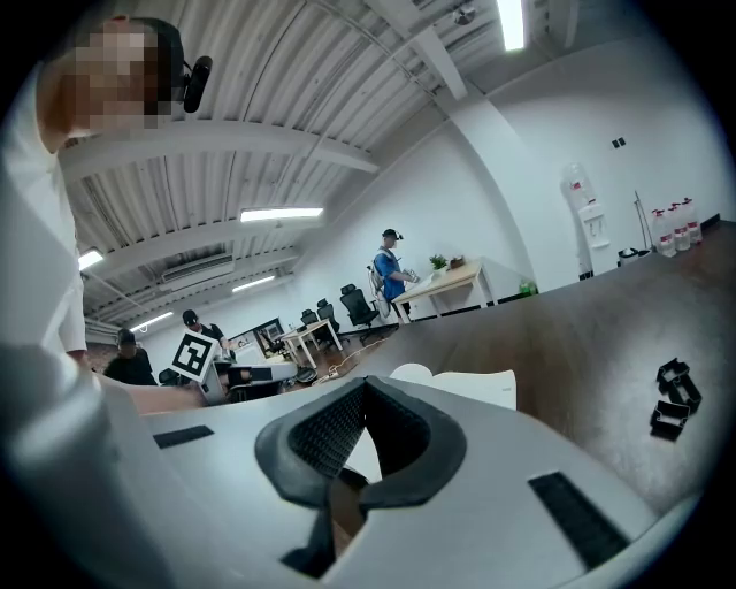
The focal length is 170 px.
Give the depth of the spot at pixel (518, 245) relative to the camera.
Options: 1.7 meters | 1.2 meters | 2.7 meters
1.7 meters
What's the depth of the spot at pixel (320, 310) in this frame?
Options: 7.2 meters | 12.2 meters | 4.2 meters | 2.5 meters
4.2 meters
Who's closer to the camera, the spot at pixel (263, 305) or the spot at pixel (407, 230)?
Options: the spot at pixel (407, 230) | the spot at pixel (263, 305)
the spot at pixel (407, 230)
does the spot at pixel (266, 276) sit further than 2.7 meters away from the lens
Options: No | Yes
Yes
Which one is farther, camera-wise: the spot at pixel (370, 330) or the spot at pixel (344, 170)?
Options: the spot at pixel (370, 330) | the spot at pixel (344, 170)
the spot at pixel (370, 330)
